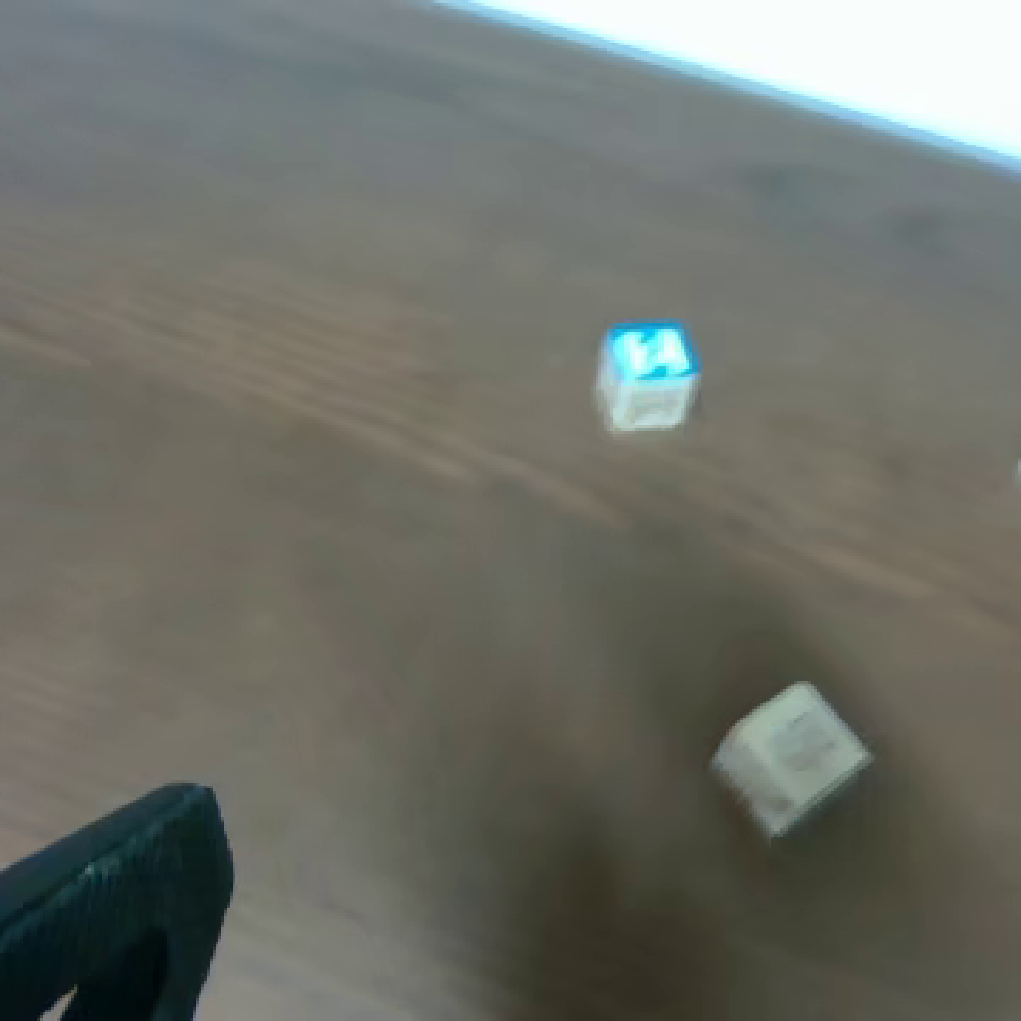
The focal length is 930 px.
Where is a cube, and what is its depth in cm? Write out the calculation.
Position in the image: (789, 761)
Opposite edges: (741, 795), (835, 718)
Size in the image = sqrt((835 - 741)**2 + (795 - 718)**2) = 122 px
Real size ~ 3.7 cm
Distance from the camera = focal length * real size / size in the image = 930 * 3.7 / 122 = 28.2 cm
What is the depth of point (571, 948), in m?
0.258
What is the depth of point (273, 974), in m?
0.242
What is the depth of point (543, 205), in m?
0.453
